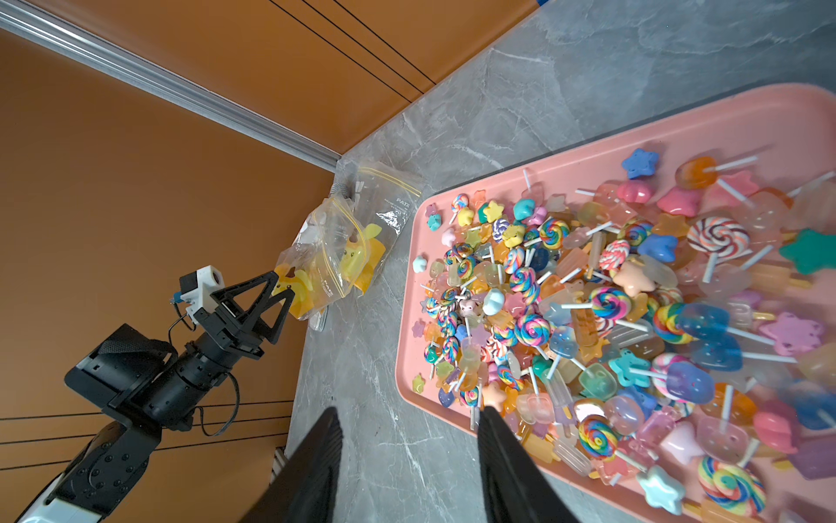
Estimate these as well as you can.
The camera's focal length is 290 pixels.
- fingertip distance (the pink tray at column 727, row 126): 28.7 centimetres
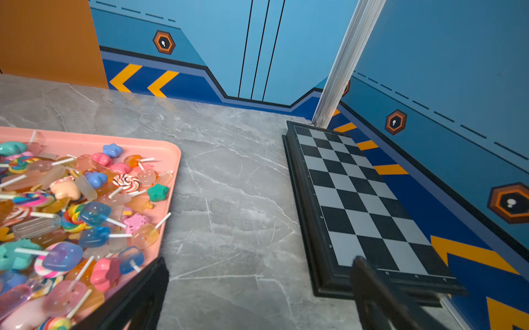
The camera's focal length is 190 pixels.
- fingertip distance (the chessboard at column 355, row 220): 18.8 centimetres
